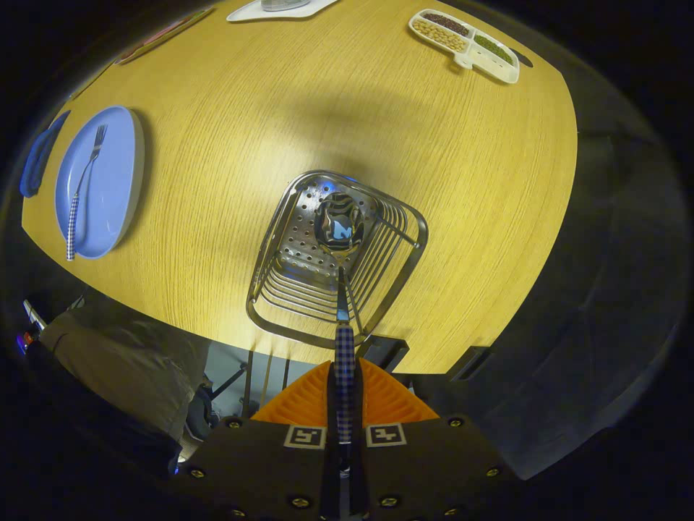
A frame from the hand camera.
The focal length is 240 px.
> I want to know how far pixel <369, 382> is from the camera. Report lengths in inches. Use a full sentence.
Relative to the camera, pixel <369, 382> sits at a depth of 4.2 inches.
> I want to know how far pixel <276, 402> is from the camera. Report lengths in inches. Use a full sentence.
Relative to the camera, pixel <276, 402> sits at a depth of 3.3 inches.
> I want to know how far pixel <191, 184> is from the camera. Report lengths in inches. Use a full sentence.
Relative to the camera, pixel <191, 184> sits at a depth of 7.1 inches.
